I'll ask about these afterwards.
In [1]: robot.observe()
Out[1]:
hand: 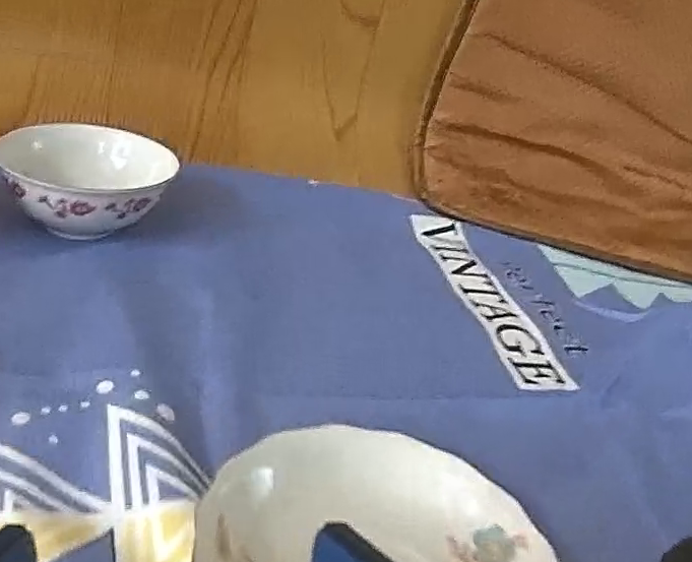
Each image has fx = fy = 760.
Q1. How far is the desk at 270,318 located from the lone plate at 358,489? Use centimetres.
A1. 11.3

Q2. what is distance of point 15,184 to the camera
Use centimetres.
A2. 32.4

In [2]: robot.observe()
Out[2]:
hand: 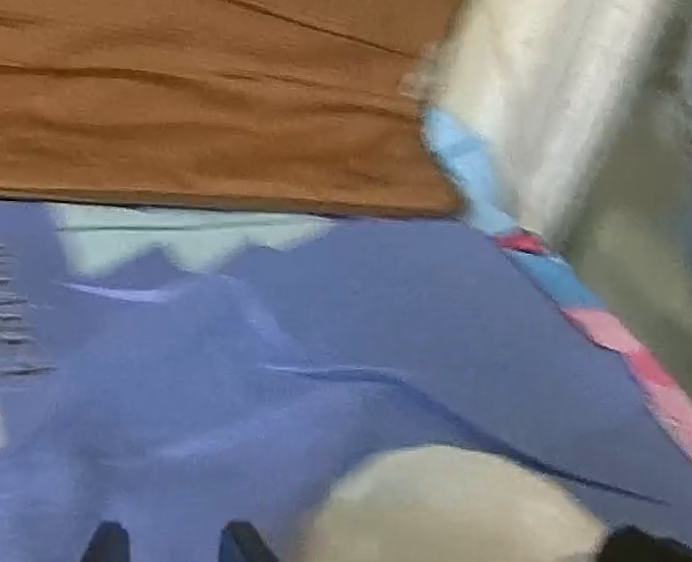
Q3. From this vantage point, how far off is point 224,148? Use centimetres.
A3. 47.8

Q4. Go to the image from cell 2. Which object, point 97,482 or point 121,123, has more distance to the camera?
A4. point 121,123

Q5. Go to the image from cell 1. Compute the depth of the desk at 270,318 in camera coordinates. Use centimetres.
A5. 33.7

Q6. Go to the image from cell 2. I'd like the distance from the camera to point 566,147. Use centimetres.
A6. 64.1

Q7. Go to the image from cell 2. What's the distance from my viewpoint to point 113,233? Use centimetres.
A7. 36.2

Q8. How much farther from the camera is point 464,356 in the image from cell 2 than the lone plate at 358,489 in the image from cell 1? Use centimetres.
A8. 11.7

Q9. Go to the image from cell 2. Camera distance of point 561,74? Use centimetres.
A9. 62.2

